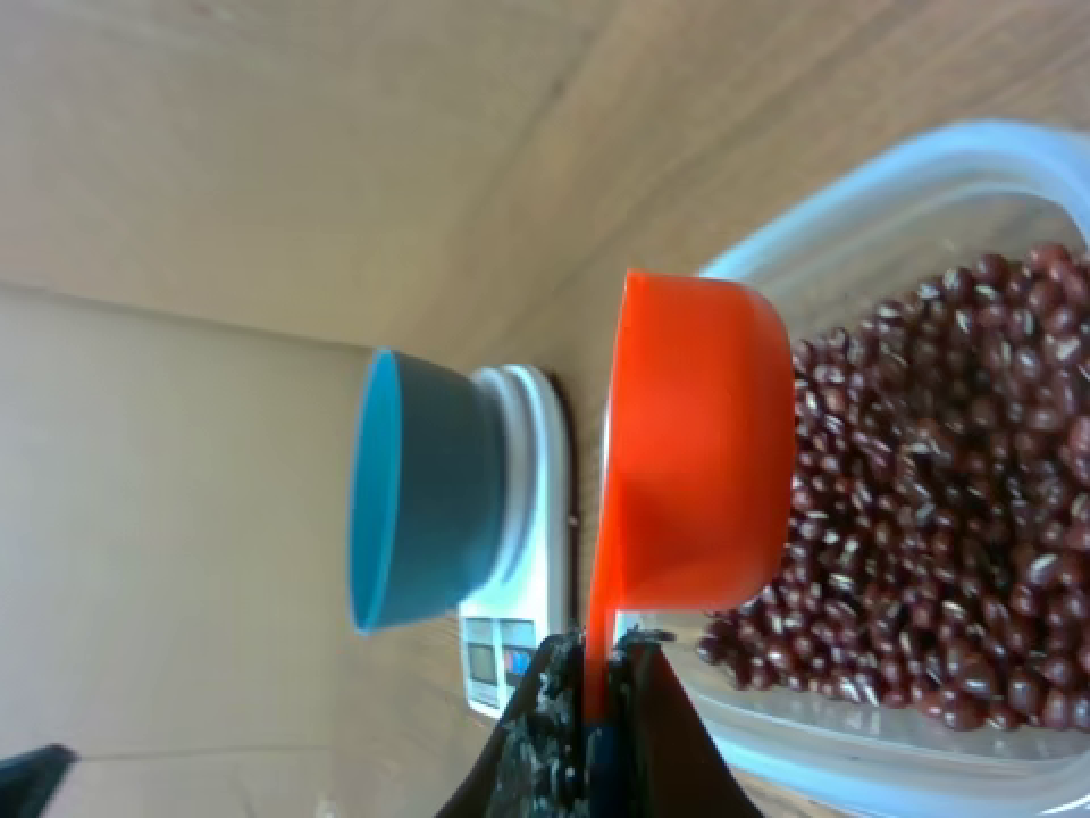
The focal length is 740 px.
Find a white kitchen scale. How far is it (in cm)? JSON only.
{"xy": [518, 605], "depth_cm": 42.2}
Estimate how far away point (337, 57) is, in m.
0.520
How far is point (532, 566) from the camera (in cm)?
40.9
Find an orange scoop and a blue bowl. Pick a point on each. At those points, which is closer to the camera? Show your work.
Orange scoop: pixel (700, 410), depth ~ 11.1 cm
Blue bowl: pixel (428, 457), depth ~ 37.6 cm
Comparison: 11.1 < 37.6
Closer to the camera: orange scoop
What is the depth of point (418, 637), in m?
0.706
